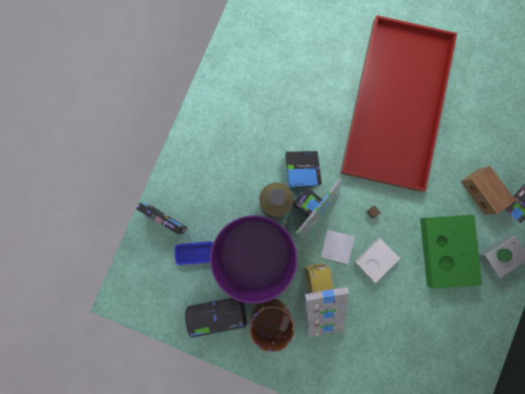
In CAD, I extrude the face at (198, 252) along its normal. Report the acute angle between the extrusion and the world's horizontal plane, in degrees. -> 90 deg
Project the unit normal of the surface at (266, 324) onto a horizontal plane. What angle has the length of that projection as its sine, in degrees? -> 0 deg
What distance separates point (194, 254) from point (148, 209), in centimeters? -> 14.5 centimetres
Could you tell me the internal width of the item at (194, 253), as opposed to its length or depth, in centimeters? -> 3.6 centimetres
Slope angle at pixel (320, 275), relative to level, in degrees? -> 0 deg
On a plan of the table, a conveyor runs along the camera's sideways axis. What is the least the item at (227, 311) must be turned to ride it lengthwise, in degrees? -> 11 deg
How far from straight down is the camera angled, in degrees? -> 4 deg
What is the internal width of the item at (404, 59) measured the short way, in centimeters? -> 17.8 centimetres
